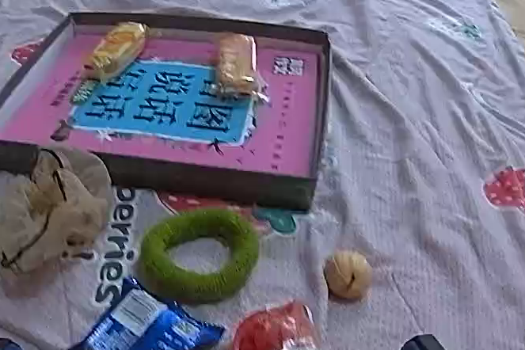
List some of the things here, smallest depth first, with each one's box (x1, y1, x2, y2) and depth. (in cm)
1. green fuzzy ring: [138, 207, 260, 304], 30.2 cm
2. yellow wrapped snack: [215, 33, 261, 97], 44.6 cm
3. yellow wrapped snack: [83, 22, 148, 82], 48.7 cm

